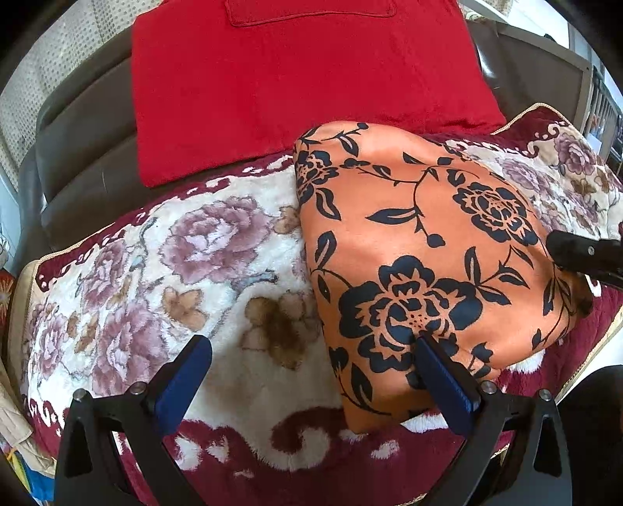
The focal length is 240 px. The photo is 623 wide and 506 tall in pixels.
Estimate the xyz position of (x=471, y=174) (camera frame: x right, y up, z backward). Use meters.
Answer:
(0.142, 0.081, -0.165)

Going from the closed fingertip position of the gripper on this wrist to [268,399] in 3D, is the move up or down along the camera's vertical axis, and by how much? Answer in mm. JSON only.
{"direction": "down", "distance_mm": 64}

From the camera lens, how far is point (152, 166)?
13.84 inches

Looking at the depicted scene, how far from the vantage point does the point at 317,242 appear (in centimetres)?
16.5

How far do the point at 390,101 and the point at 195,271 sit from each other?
18.86 inches

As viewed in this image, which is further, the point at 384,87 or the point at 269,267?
the point at 384,87

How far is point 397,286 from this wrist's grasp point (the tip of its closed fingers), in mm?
57

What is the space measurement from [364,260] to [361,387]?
7.7 centimetres

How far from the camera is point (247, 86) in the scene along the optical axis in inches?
12.77

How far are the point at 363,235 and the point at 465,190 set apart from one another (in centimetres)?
9.7

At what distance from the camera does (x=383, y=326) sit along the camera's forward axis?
0.126m

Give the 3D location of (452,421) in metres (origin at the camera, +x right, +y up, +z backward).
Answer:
(0.052, -0.057, -0.063)

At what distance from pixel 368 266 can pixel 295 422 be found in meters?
0.121

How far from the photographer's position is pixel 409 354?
0.371 feet

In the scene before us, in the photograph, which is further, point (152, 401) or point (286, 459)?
point (286, 459)

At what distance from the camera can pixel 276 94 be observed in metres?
0.346

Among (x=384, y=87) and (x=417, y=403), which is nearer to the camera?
(x=417, y=403)

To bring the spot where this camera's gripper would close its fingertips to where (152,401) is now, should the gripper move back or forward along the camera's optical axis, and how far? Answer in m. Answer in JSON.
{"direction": "back", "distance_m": 0.074}

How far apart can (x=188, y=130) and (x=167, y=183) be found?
0.109 m

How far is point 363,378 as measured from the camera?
11.8 cm

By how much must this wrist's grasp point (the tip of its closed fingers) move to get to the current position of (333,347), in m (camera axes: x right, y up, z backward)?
(0.015, -0.015, -0.010)

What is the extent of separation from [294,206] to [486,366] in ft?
0.798

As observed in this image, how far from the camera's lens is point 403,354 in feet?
0.374

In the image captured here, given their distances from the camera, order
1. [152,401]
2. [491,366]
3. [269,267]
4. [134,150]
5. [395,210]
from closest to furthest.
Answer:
[152,401]
[491,366]
[395,210]
[269,267]
[134,150]

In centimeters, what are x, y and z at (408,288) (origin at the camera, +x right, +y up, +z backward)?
(5.8, -1.3, -13.3)

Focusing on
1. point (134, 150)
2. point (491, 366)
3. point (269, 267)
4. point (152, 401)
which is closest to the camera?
point (152, 401)

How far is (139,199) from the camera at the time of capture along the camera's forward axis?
38.5cm
